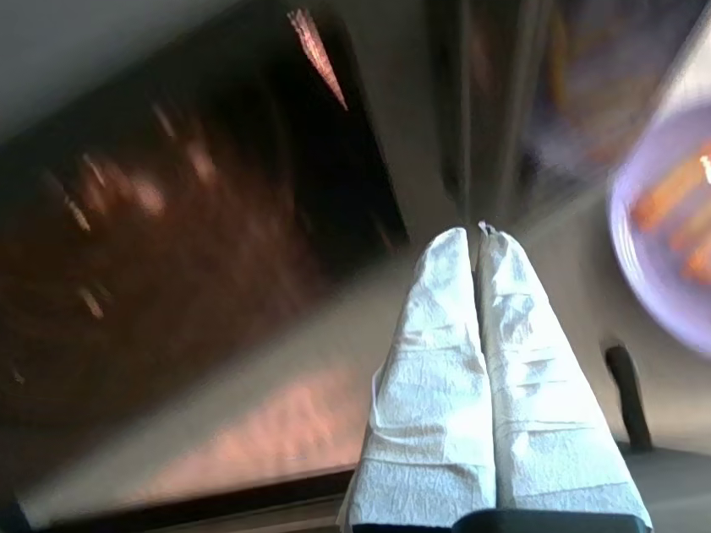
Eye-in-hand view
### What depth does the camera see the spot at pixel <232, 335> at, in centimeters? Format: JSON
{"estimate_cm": 37.1}

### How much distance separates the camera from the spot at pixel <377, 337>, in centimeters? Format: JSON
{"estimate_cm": 35.5}

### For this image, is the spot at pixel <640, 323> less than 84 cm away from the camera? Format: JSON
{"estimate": true}

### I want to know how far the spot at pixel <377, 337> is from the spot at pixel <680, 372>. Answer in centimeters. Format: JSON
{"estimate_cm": 20.8}

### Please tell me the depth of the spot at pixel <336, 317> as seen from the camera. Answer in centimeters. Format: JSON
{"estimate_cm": 36.2}

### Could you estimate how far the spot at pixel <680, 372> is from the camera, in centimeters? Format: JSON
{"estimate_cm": 34.3}

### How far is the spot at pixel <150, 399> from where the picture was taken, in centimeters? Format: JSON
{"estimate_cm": 37.2}

